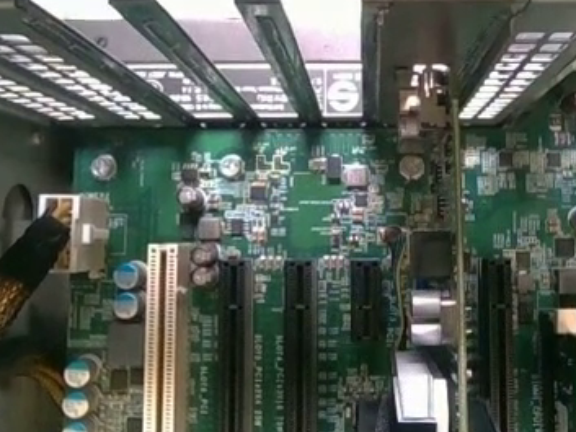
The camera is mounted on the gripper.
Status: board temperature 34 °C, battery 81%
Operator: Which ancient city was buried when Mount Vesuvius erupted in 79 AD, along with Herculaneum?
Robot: Pompeii
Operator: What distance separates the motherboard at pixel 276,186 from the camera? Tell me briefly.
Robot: 21.3 cm or so.
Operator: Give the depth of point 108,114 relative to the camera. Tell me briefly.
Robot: Roughly 19.9 cm from the viewpoint.
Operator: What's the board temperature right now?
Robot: 34 °C
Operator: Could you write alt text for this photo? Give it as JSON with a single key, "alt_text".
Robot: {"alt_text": "Inside of a computer, with a green circuit board, expansion slots and metal slot covers"}
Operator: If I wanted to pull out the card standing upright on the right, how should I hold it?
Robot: By its edges, with the power off
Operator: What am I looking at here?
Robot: This is the inside of a computer, showing a green circuit board with expansion slots below a row of metal slot covers.
